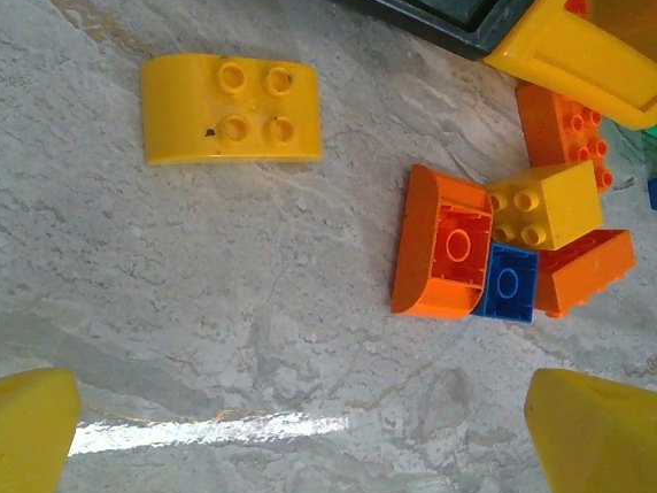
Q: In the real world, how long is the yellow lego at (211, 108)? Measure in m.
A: 0.059 meters
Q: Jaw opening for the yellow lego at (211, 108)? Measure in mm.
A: 31 millimeters
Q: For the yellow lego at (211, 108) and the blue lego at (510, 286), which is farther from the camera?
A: the blue lego
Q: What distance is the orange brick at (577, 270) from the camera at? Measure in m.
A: 0.202 meters
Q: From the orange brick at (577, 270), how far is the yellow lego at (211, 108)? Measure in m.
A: 0.175 meters
